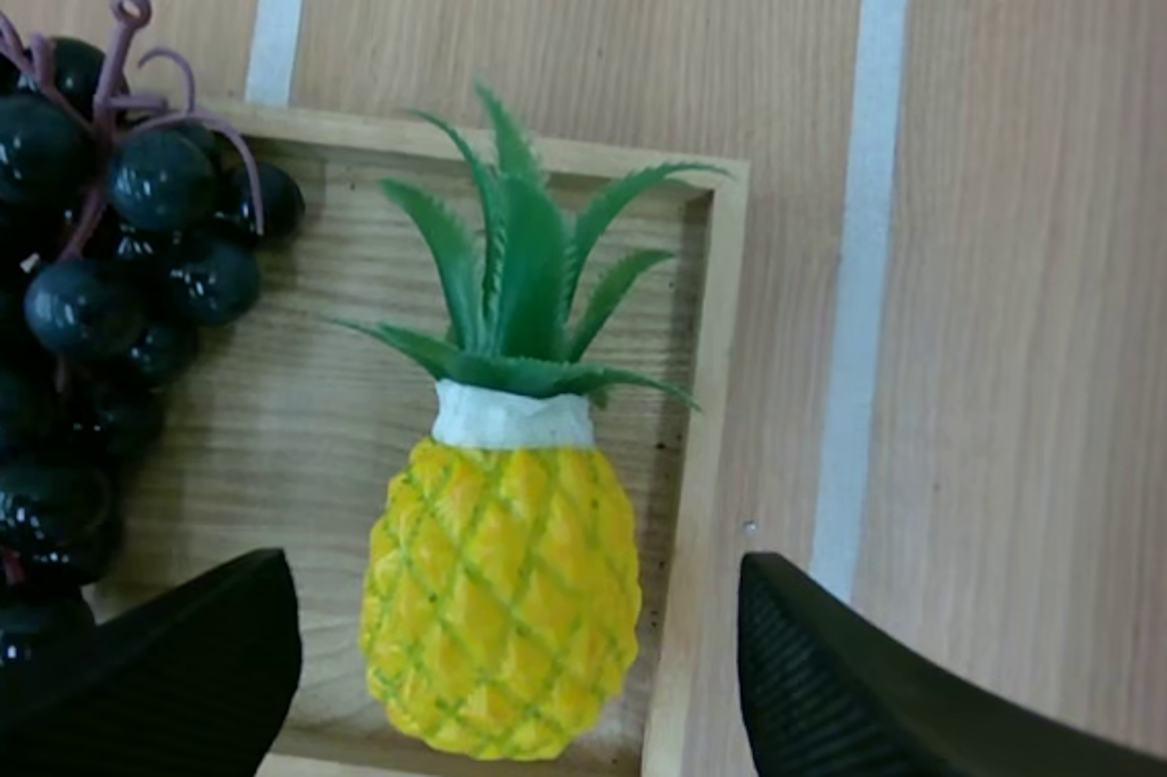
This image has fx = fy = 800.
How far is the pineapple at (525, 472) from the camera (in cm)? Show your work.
True size: about 12.2 cm
Opposite edges: (507, 112), (540, 759)
Apparent size = sqrt((540 - 507)^2 + (759 - 112)^2) = 648 px
Distance = focal length * true size / apparent size = 800 * 12.2 / 648 = 15.1 cm
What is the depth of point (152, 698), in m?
0.081
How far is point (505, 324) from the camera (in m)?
0.152
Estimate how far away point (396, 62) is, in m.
0.215
